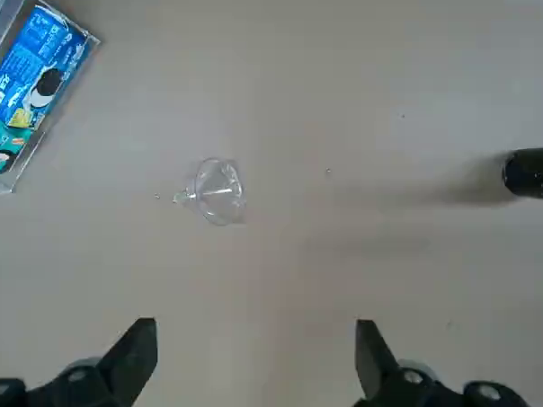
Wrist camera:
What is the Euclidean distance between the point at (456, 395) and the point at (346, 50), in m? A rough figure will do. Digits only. 0.59
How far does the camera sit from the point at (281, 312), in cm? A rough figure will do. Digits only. 64
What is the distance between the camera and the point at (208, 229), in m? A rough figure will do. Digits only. 0.63
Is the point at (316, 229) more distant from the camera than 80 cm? No
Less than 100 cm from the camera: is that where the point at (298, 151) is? Yes
